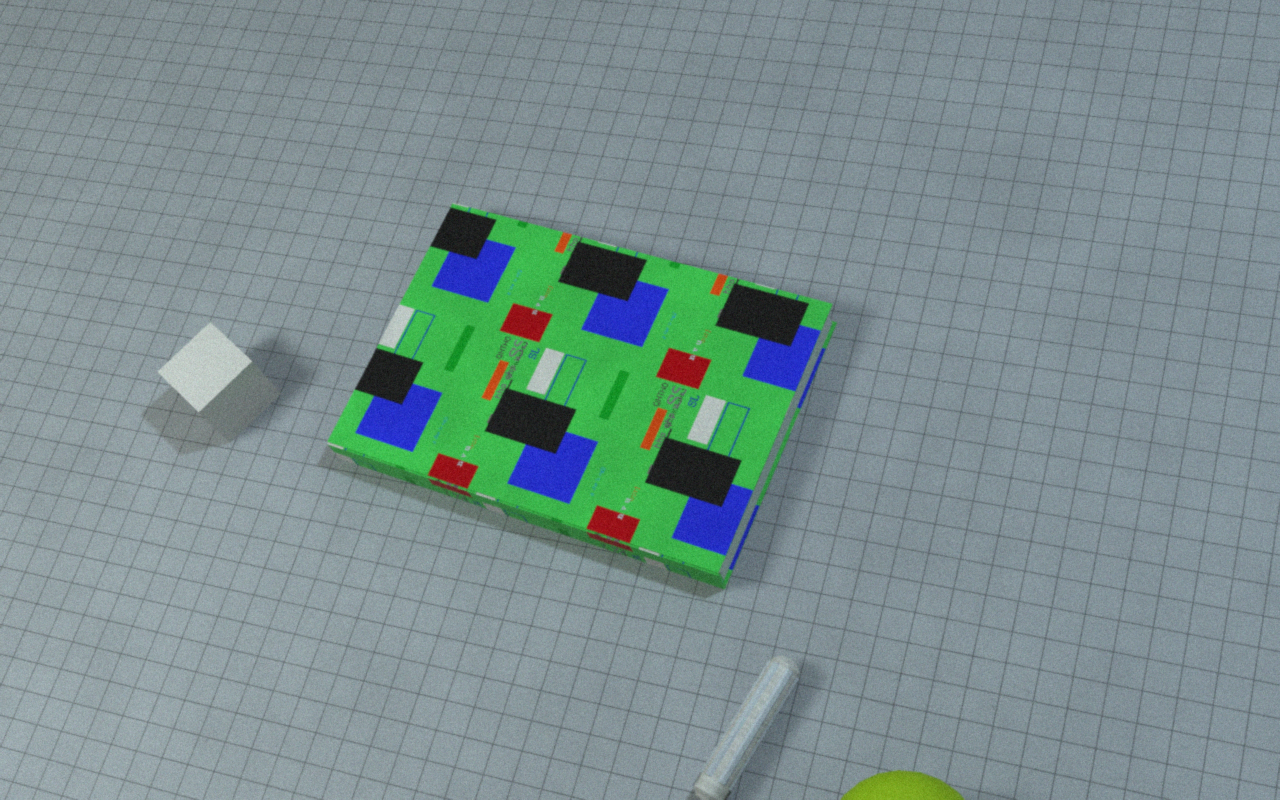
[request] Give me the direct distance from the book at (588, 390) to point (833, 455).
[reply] around 127 millimeters
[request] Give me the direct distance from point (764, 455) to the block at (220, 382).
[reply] around 288 millimeters
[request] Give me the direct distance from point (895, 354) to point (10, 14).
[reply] around 631 millimeters
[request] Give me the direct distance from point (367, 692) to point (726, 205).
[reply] around 316 millimeters
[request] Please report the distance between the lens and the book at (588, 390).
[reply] around 853 millimeters
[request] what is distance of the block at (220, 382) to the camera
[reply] around 883 millimeters
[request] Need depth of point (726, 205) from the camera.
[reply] around 908 millimeters
